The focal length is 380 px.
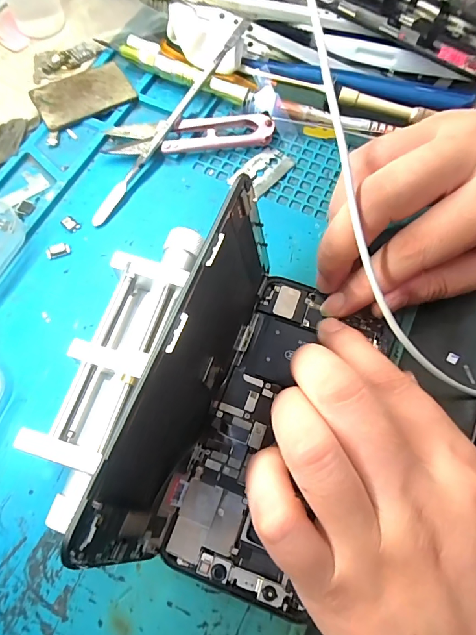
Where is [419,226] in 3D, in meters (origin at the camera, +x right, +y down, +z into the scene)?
(0.076, -0.037, 0.165)

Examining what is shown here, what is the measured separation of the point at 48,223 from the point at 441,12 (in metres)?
0.309

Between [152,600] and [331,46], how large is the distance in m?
0.340

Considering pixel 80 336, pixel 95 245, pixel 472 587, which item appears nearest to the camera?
pixel 472 587

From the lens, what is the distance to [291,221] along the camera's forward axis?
22.5cm

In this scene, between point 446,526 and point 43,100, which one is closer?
point 446,526

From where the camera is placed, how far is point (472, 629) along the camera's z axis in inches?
4.40

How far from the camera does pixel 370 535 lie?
0.115 m

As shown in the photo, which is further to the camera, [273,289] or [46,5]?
[46,5]

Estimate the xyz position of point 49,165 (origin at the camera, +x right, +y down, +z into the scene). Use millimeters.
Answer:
(-113, -90, 229)

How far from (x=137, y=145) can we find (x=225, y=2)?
0.122 meters

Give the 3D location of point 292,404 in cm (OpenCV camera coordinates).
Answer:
(1.9, 3.2, 13.4)

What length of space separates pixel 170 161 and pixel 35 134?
0.282 ft

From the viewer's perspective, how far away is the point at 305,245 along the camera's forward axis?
21.9 cm

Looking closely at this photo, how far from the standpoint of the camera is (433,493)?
120 millimetres

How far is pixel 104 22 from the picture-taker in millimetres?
297

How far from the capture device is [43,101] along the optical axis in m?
0.243

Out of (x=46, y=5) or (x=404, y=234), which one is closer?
(x=404, y=234)

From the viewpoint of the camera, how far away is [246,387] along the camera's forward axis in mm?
177

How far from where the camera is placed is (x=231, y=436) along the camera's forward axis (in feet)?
0.547

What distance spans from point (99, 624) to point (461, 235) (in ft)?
0.694

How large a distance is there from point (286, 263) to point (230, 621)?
169 mm

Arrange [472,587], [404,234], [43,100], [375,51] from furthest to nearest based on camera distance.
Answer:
[375,51] > [43,100] > [404,234] > [472,587]
